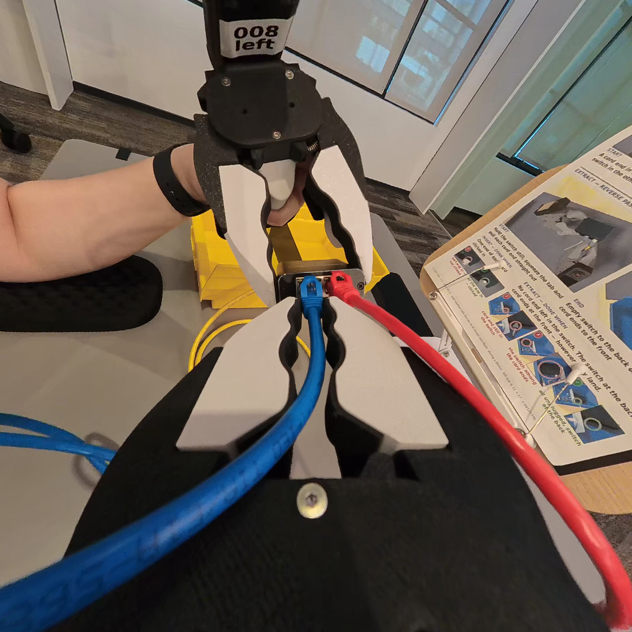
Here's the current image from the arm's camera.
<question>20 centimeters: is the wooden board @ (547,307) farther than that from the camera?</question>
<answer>yes</answer>
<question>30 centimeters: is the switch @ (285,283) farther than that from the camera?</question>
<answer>no</answer>
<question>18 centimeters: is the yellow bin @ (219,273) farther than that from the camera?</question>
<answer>yes</answer>
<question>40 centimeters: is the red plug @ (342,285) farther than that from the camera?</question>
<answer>no</answer>
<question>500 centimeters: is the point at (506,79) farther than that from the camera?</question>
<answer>no</answer>
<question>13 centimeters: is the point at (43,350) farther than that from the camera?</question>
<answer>yes</answer>
